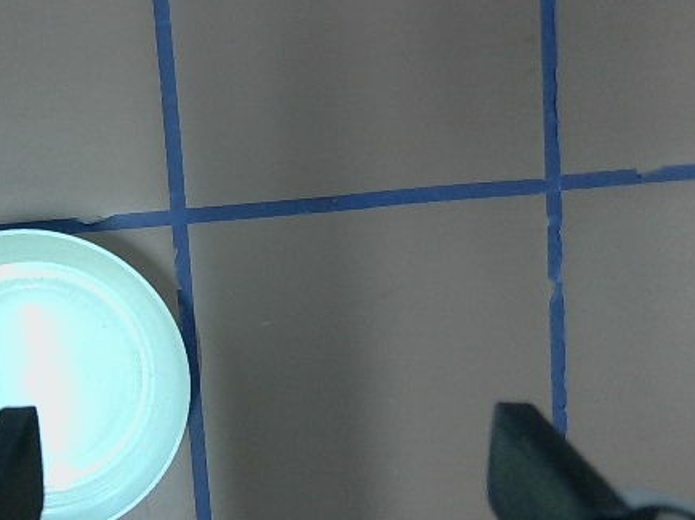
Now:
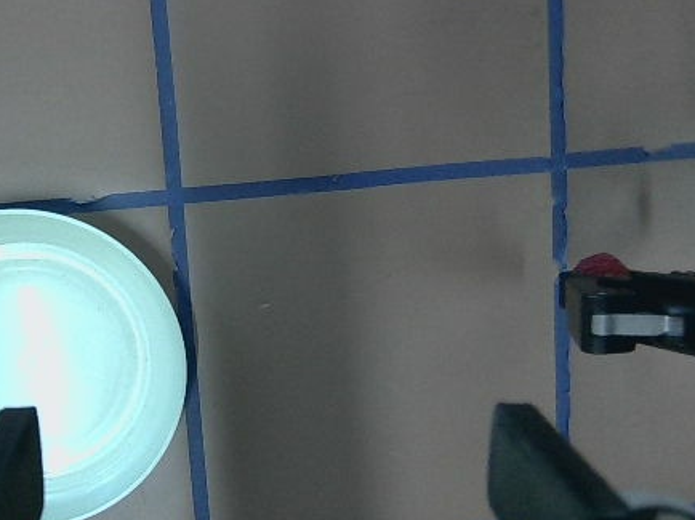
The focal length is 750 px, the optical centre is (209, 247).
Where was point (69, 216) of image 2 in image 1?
[75, 236]
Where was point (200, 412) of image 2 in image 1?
[204, 426]
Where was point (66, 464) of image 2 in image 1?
[71, 478]
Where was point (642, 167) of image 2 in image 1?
[635, 189]
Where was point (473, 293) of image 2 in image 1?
[470, 311]
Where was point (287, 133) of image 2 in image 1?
[288, 155]
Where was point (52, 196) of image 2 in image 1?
[58, 216]
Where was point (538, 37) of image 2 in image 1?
[533, 62]
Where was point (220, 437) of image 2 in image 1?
[222, 452]
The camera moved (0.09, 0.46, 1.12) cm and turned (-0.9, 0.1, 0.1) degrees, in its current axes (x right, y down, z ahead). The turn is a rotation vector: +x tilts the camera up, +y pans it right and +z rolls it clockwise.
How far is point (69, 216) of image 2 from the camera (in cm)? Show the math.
In image 1: (75, 236)
Lens distortion: small
Without the rotation = (75, 236) rotated by (0.9, -0.1, -0.1) degrees = (74, 224)
Disparity in y = 224 - 216 = 8 px, too small to triangulate
Depth: about 46.3 cm
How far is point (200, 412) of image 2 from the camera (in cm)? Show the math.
In image 1: (204, 426)
Lens distortion: small
Without the rotation = (204, 426) rotated by (0.9, -0.1, -0.1) degrees = (203, 414)
Disparity in x = 203 - 200 = 3 px, too small to triangulate
Depth: about 48.0 cm
